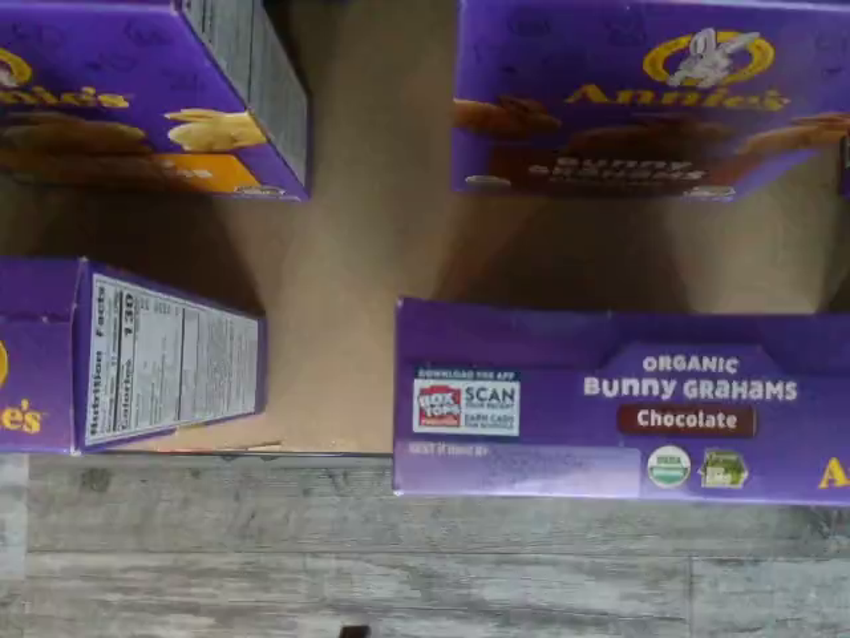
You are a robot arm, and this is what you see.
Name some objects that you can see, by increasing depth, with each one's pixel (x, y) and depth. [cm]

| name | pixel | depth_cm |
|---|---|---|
| purple cracker box | [489, 402] | 18.6 |
| purple cracker box | [93, 356] | 19.6 |
| purple cracker box | [202, 96] | 24.9 |
| purple cracker box | [707, 99] | 25.2 |
| brown cardboard box | [383, 221] | 38.8 |

